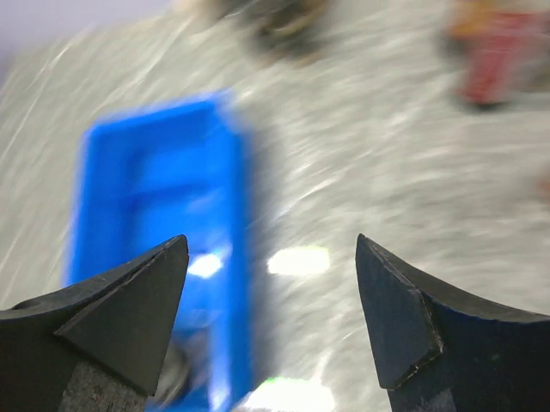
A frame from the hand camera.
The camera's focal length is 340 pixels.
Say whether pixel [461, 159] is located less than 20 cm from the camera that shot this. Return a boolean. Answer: false
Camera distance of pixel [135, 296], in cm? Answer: 9.8 cm
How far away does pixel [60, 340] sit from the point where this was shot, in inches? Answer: 2.6 in
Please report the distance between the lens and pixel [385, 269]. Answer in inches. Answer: 4.2 in
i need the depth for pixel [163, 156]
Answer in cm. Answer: 50.0 cm
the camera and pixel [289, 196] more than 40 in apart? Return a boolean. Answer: false
